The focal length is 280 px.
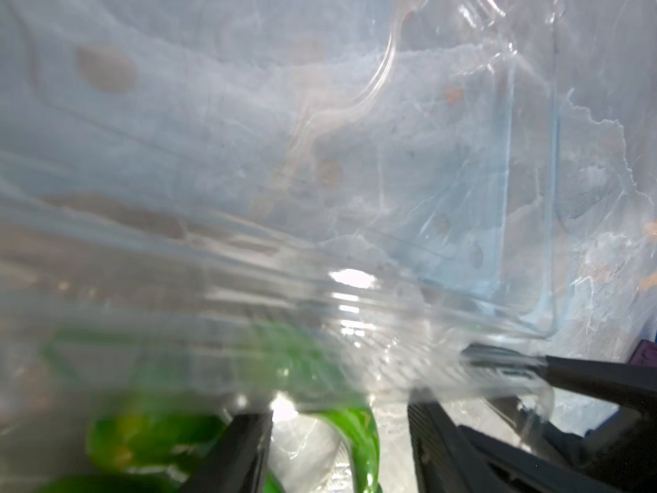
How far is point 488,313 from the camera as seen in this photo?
0.524 feet

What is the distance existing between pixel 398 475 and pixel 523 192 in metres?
0.17

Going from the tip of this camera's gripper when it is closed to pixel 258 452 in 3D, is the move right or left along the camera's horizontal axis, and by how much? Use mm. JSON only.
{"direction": "left", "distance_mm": 25}

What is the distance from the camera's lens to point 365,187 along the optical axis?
105 mm

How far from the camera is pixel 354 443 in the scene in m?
0.12

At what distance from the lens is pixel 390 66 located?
0.322 feet

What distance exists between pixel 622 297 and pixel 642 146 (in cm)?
13.9

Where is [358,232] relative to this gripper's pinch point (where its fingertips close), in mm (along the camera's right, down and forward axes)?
(6, -54, 13)

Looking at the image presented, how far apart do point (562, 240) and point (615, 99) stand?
0.09 m

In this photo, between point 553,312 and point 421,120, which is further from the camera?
point 553,312

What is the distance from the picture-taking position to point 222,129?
81mm

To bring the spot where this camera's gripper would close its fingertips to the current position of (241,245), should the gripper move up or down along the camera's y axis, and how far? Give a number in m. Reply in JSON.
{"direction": "up", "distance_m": 0.050}

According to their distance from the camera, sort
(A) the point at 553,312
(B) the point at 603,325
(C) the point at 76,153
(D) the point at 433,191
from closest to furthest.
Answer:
(C) the point at 76,153, (D) the point at 433,191, (A) the point at 553,312, (B) the point at 603,325

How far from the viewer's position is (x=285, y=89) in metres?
0.09

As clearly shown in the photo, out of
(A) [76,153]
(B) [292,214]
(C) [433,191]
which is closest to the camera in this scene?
(A) [76,153]

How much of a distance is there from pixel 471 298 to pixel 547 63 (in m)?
0.12

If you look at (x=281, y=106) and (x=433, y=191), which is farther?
(x=433, y=191)

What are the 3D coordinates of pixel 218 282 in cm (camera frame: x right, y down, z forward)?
(-3.5, 1.1, 9.1)

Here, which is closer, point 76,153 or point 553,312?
point 76,153

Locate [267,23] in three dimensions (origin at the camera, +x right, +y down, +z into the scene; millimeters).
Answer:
(-17, -60, 80)

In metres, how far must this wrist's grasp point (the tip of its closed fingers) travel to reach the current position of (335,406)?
0.03

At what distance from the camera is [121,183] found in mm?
75

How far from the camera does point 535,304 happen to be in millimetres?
182

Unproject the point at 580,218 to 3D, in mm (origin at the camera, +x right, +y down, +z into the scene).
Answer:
(176, -18, 182)

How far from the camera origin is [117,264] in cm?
7.9

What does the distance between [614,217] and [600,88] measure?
0.10m
